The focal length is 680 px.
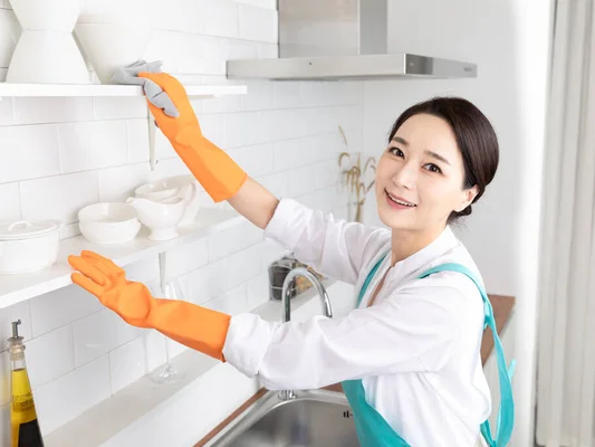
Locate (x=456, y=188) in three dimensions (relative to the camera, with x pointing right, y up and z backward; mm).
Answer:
(313, 69, -1348)

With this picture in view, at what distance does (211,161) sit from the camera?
147 cm

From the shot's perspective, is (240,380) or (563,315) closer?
(240,380)

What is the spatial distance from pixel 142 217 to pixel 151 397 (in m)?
0.47

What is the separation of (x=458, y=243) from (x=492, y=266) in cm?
144

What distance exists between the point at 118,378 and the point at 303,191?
104 centimetres

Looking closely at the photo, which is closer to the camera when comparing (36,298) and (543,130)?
(36,298)

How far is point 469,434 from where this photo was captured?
1.39 metres

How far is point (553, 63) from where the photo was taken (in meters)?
2.79

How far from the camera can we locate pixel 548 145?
9.32 ft

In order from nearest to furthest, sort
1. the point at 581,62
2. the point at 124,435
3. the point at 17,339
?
the point at 17,339 < the point at 124,435 < the point at 581,62

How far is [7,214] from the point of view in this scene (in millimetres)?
1237

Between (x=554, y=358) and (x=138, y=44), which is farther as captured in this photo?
(x=554, y=358)

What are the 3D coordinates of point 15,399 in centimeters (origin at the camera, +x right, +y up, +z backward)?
(-50, -31, -122)

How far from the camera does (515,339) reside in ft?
9.17

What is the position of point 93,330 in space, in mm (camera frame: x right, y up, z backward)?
(-440, -230, -1473)

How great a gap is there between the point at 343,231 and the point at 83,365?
0.68m

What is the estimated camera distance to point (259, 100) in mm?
2063

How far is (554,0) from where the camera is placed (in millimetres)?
2765

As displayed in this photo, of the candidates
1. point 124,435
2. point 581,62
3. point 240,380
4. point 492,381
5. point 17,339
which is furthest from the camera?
point 581,62

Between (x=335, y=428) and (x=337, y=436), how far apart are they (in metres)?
0.02

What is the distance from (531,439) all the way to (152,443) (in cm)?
205

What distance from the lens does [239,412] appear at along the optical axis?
189cm
